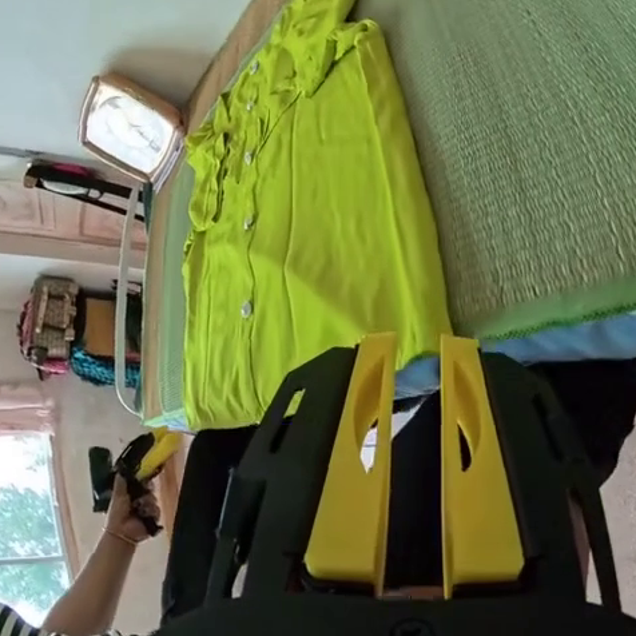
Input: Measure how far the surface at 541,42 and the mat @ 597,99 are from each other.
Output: 73 millimetres.
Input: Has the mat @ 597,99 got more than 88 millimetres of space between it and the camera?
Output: Yes.
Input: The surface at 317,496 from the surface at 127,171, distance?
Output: 1550 millimetres.
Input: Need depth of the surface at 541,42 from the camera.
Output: 188 millimetres.
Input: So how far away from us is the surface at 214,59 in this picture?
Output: 990 millimetres.
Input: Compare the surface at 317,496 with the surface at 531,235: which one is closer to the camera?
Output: The surface at 317,496.
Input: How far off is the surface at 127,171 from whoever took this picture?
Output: 1306 millimetres.
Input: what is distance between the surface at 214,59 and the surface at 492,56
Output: 1063 millimetres.
